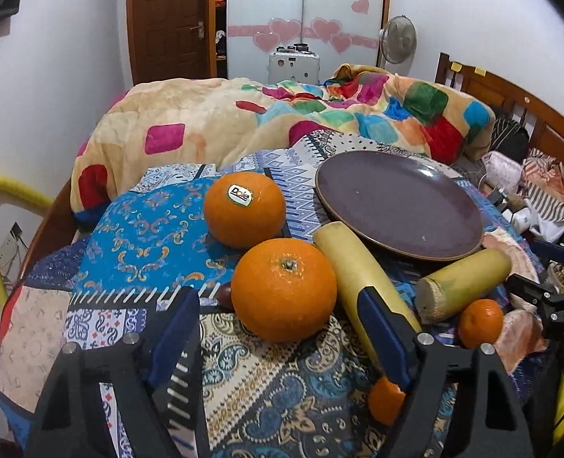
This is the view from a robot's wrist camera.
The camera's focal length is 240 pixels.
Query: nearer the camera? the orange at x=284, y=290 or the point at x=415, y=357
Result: The point at x=415, y=357
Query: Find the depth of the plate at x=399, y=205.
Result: 23.6 cm
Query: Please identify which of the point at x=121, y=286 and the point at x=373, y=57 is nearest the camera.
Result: The point at x=121, y=286
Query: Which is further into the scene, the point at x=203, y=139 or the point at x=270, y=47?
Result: The point at x=270, y=47
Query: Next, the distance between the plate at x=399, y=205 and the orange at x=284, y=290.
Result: 18.1 cm
